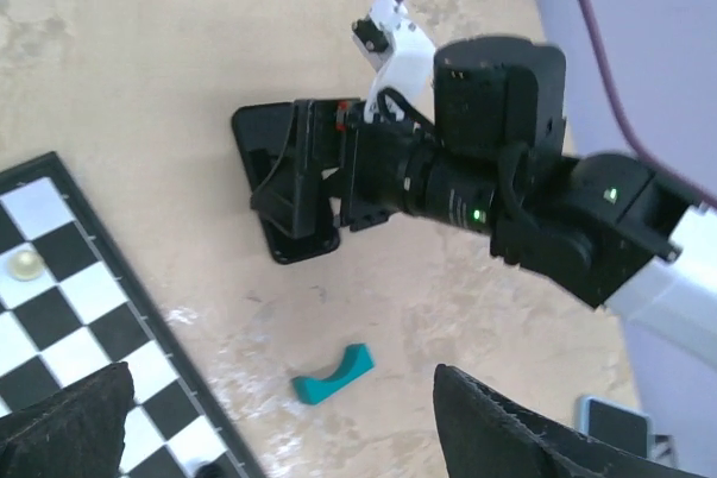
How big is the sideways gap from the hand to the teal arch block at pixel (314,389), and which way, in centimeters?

right: 1.2 cm

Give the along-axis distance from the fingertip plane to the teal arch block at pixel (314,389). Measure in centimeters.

around 15.5 cm

